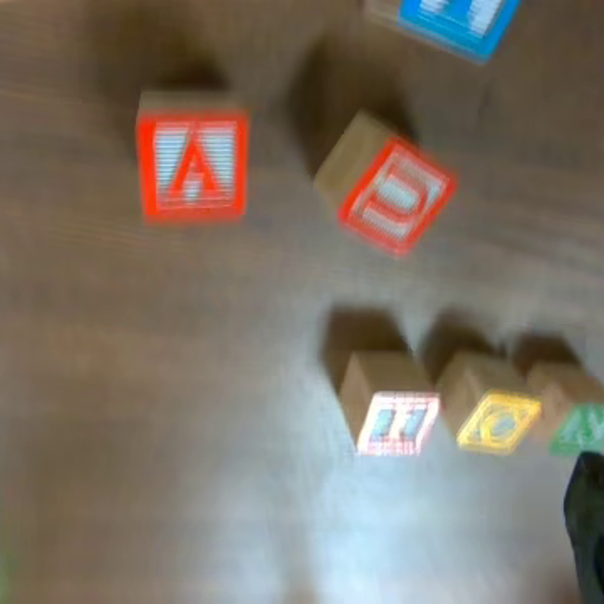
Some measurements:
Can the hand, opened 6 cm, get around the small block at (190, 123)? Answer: Yes
